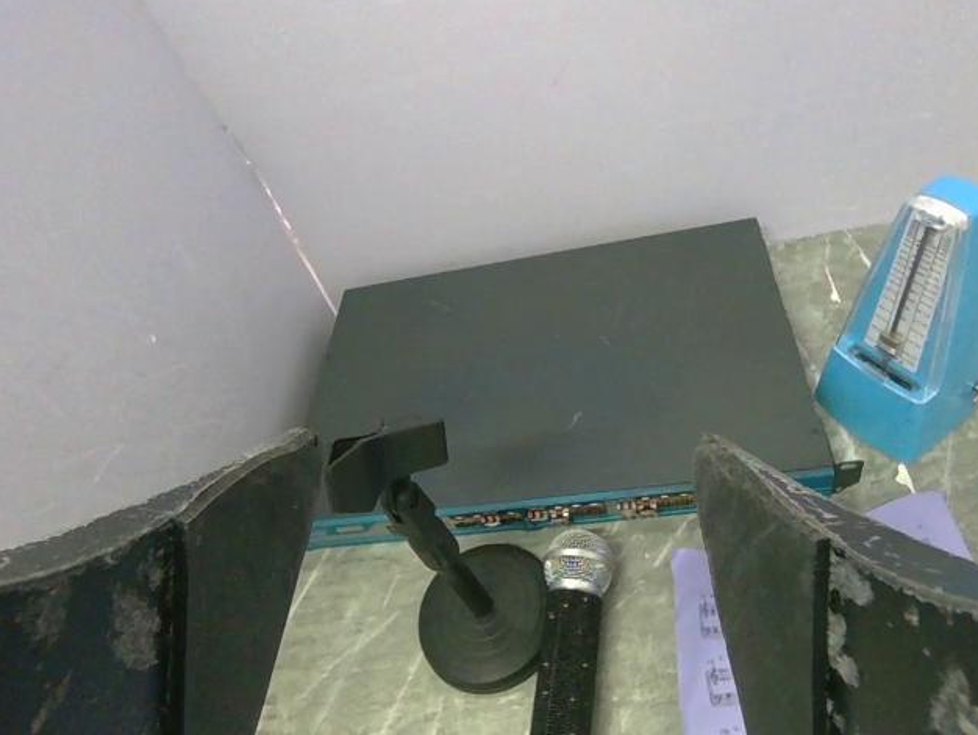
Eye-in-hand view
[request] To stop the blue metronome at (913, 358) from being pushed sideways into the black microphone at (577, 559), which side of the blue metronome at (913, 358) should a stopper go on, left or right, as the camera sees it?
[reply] left
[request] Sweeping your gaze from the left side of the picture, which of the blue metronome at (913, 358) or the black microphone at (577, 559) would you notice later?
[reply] the blue metronome
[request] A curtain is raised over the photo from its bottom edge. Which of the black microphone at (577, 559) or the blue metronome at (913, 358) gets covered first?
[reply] the black microphone
